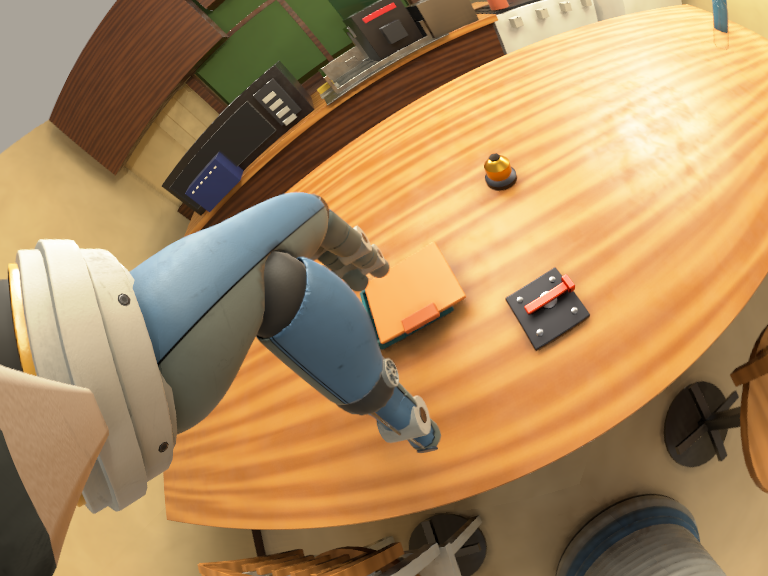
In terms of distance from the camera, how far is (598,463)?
30.55 inches

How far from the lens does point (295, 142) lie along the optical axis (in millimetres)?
1334

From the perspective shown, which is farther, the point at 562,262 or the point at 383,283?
the point at 383,283

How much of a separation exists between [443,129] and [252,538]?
2.336 metres

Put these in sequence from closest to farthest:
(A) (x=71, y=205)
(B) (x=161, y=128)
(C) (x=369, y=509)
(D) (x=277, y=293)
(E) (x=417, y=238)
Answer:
(D) (x=277, y=293) → (C) (x=369, y=509) → (E) (x=417, y=238) → (A) (x=71, y=205) → (B) (x=161, y=128)

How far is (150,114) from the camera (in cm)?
128.7

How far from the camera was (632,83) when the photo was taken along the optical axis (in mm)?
366

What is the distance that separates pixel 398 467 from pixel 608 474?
108.8cm

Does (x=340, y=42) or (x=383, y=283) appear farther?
(x=340, y=42)

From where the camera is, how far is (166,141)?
178.8cm

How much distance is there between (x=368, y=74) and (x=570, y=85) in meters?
1.032

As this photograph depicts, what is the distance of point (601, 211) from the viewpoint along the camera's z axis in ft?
1.057

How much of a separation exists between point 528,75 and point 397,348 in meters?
0.751

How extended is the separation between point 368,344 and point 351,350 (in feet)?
0.037

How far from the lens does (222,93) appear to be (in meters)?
1.565

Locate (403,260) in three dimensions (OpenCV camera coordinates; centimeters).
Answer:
(2.9, -4.1, 43.5)

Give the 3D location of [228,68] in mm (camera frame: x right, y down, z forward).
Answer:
(-1112, -1569, 1439)

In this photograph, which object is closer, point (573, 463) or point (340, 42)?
point (573, 463)

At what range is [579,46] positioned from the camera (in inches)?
20.11

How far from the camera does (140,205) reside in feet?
5.992

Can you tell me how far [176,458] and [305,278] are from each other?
0.865 m

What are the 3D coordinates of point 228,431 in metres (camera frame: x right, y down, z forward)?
(-0.332, 0.307, 0.505)

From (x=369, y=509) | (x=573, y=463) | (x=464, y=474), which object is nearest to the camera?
(x=464, y=474)
